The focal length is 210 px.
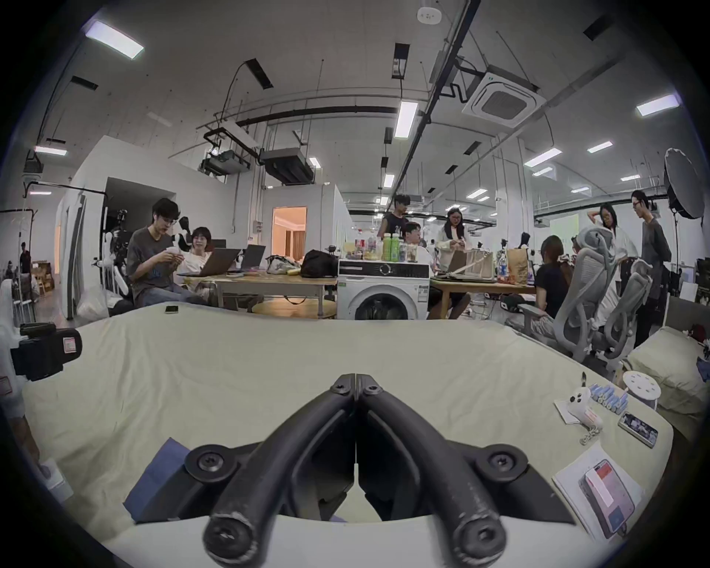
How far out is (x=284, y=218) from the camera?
6.373 meters

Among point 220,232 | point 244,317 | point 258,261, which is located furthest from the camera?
point 220,232

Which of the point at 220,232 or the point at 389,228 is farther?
the point at 220,232

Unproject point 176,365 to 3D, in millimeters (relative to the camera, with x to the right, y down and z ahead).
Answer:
(-477, 216, 402)

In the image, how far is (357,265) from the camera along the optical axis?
1288mm

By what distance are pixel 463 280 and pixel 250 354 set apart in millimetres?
1280

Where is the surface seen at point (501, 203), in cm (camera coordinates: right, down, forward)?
(456.7, -252.1, 522.1)

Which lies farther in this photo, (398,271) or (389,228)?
(389,228)

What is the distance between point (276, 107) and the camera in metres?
3.994

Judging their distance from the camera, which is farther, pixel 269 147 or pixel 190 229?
pixel 269 147

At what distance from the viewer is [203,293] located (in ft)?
4.573

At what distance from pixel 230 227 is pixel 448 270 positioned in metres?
6.026

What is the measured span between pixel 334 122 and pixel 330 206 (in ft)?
8.810

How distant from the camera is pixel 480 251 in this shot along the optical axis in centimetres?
129.0

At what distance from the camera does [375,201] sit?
809.3 centimetres

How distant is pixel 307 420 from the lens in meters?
0.069

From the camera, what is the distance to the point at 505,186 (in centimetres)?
491.2

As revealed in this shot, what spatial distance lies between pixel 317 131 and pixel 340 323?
6881 millimetres

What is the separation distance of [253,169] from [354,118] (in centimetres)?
338.0

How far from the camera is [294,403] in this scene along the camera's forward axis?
366 mm

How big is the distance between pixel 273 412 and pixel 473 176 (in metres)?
8.831

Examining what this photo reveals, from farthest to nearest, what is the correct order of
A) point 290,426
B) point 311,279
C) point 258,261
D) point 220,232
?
point 220,232 → point 258,261 → point 311,279 → point 290,426

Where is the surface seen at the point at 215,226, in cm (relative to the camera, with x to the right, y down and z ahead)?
(-384.2, -160.0, 485.9)
